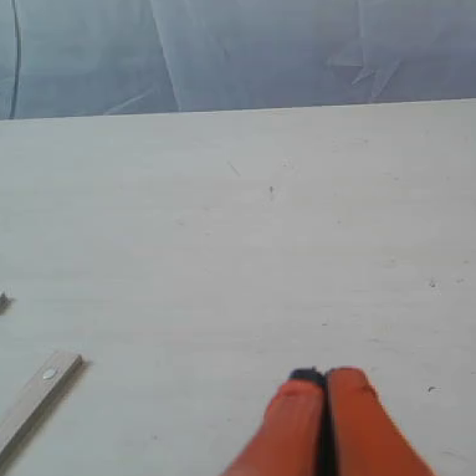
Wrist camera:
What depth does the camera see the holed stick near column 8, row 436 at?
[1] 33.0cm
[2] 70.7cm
[1]
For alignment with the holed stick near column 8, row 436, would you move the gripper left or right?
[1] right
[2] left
[2]
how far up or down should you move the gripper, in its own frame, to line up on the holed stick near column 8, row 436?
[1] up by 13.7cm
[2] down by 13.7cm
[2]
